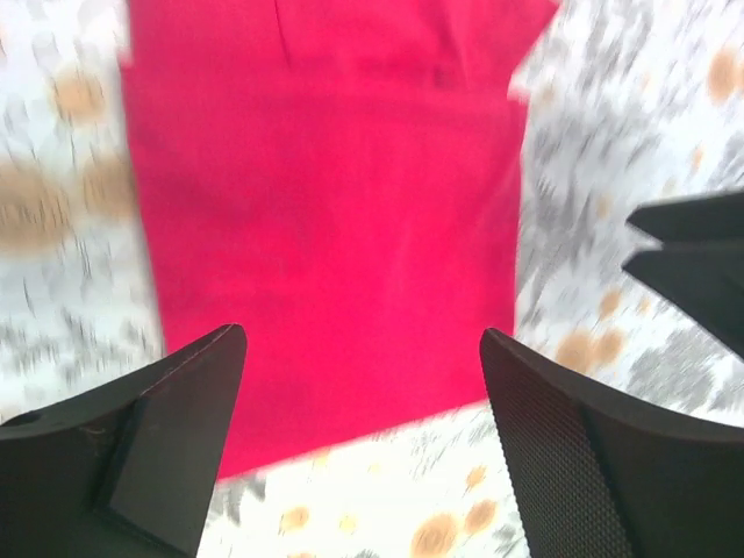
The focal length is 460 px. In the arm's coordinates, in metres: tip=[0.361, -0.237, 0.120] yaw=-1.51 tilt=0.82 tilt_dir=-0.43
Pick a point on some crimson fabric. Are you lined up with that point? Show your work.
Crimson fabric: at (329, 174)
Going straight down, the gripper lands at: (276, 288)
Error right in the picture ≈ 0.029 m
Error up in the picture ≈ 0.057 m
Picture right, in the arm's axes = (cos(yaw), sin(yaw)) = (cos(-1.51), sin(-1.51)) = (0.061, -0.998)
Picture up, in the arm's axes = (-sin(yaw), cos(yaw)) = (0.998, 0.061)
Move = error right × picture right + error up × picture up = 0.029 × (0.061, -0.998) + 0.057 × (0.998, 0.061) = (0.059, -0.025) m
Target = tip + move = (0.361, -0.237) + (0.059, -0.025) = (0.420, -0.262) m
Length of the move = √(0.059² + (-0.025)²) = 0.064 m
Lined up (within 0.02 m)? 0.064 ≥ 0.02, so no
